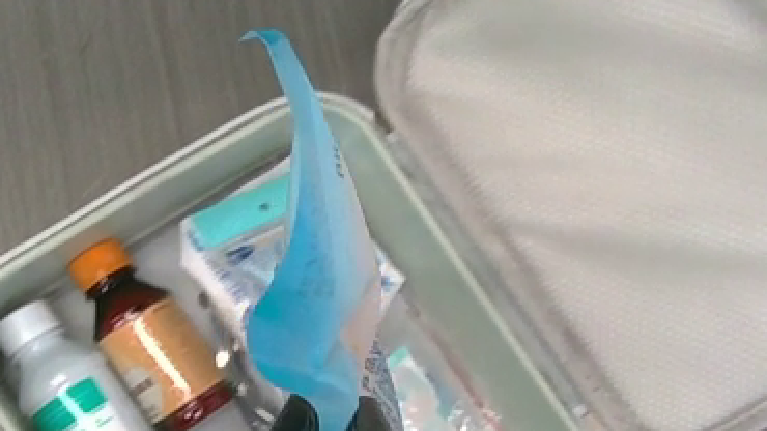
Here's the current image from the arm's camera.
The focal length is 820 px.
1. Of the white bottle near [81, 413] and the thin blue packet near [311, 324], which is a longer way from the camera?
the white bottle
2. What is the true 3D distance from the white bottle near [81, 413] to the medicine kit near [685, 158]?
about 29.1 centimeters
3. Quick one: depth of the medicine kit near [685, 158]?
about 35.1 centimeters
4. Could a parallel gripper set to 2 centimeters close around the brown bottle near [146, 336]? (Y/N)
N
